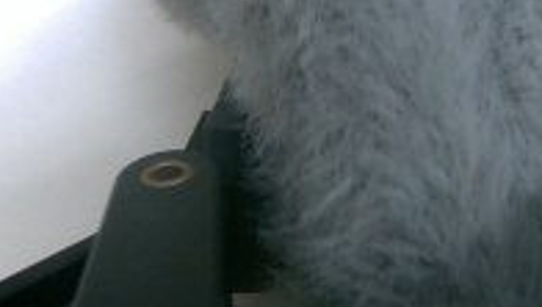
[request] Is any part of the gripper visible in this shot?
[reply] Yes, on the left side.
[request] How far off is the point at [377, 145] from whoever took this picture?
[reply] 7.3 cm
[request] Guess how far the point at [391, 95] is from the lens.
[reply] 7.2 cm
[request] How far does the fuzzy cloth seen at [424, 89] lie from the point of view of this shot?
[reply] 7.1 cm
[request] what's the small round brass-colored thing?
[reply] It's a metal ring, like an eyelet or the rim of a fastener hole, on the dark gripper part.
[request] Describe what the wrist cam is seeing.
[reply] Close-up, slightly blurry view with fluffy grey material filling most of the right side. A dark gripper finger with a brass-colored ring near its tip comes up from the lower left. Behind it is a plain, pale background that's brightest at the upper left.
